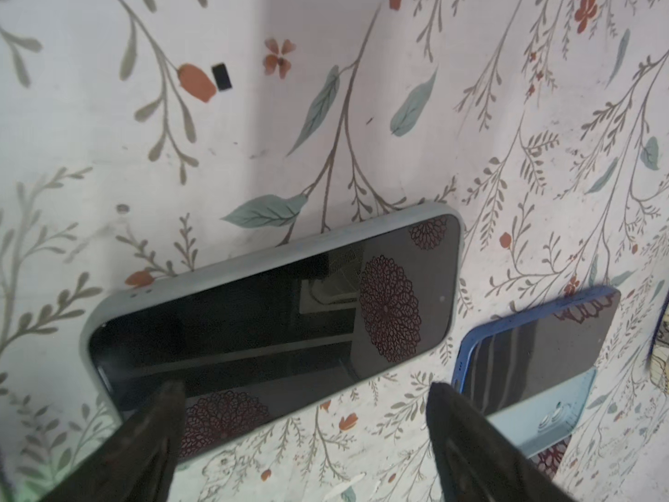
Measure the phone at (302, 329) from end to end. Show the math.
True span ≈ 14.5 cm
Edges: (102, 391), (456, 283)
Span in the image = √((456 - 102)² + (391 - 283)²) = 370 px
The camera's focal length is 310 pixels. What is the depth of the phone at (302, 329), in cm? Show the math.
Distance from the camera = focal length · true span / span in the image = 310 · 14.5 / 370 = 12.1 cm
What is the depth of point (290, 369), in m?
0.126
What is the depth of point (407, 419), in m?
0.193
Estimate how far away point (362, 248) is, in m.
0.117
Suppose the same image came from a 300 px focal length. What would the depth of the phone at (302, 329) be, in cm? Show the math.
Distance from the camera = focal length · true span / span in the image = 300 · 14.5 / 370 = 11.8 cm
